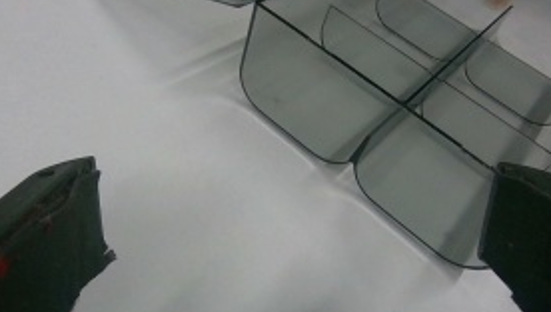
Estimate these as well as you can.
### How much distance separates the camera from the point at column 256, row 239 in cm? Digits only.
15

### How much distance separates the camera from the point at column 502, row 79 in cm? Digits only.
26

### How much distance separates the camera from the point at column 532, row 209 in cm? Digits only.
8

### How much distance separates the camera from the point at column 412, row 145 in cm? Digits only.
15

### How much distance separates the camera from the point at column 438, row 283 in cm? Digits only.
16

### How much distance separates the camera from the point at column 86, row 269 in cm? Digits only.
8

